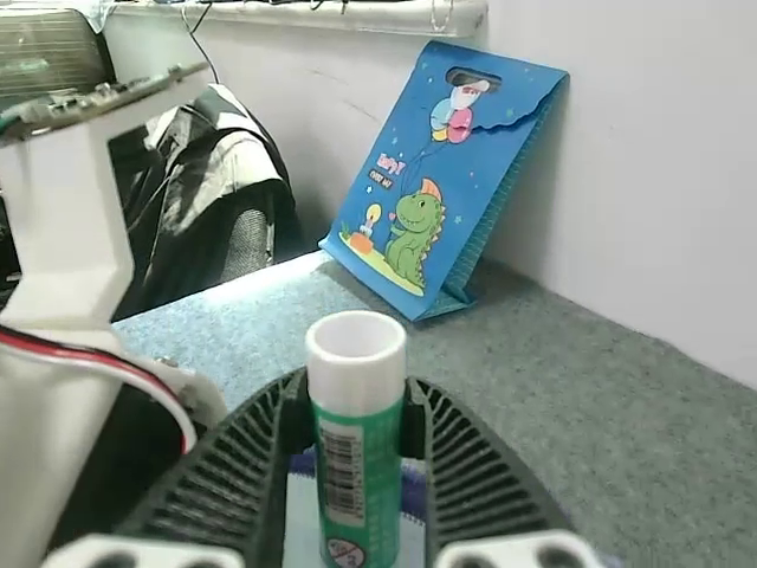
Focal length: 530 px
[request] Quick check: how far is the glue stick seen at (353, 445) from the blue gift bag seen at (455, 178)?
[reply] The actual distance between the glue stick seen at (353, 445) and the blue gift bag seen at (455, 178) is close to 41.3 cm.
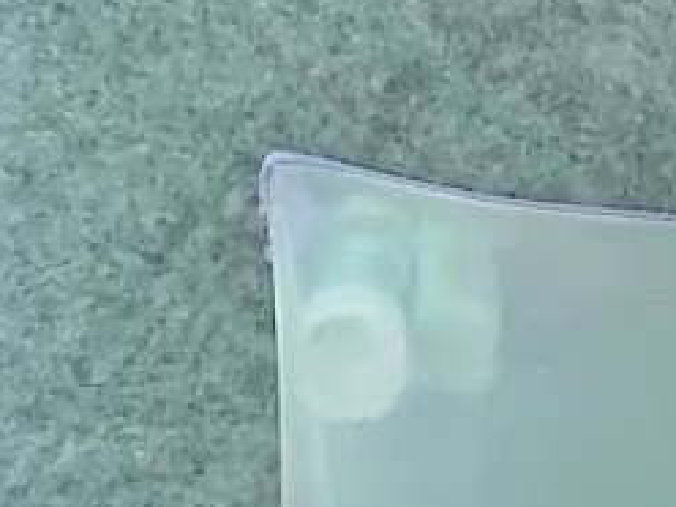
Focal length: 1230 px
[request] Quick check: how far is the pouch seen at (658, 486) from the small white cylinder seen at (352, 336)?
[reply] The actual distance between the pouch seen at (658, 486) and the small white cylinder seen at (352, 336) is close to 7.5 cm.
